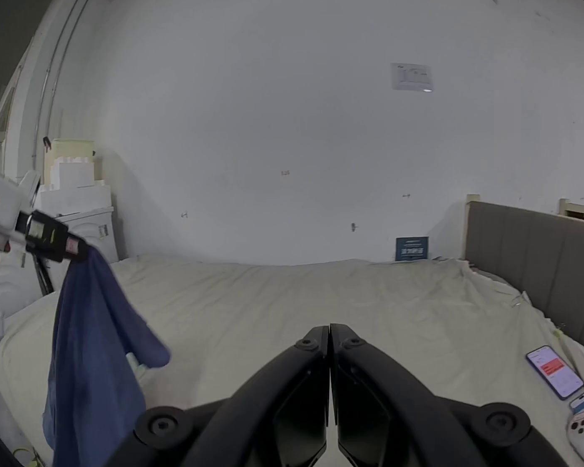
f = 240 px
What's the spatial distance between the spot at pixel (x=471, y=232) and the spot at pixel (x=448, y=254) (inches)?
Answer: I get 8.8 inches.
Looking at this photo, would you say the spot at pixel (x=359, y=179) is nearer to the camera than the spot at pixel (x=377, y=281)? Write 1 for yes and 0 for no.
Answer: 0
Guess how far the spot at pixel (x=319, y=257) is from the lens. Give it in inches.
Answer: The spot at pixel (x=319, y=257) sits about 48.0 inches away.
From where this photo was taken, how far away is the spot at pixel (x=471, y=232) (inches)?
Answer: Approximately 34.4 inches.
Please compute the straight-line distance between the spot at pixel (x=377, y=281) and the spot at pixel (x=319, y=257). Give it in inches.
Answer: Best guess: 15.9 inches.
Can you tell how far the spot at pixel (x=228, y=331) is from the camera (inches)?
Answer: Depth: 24.5 inches.
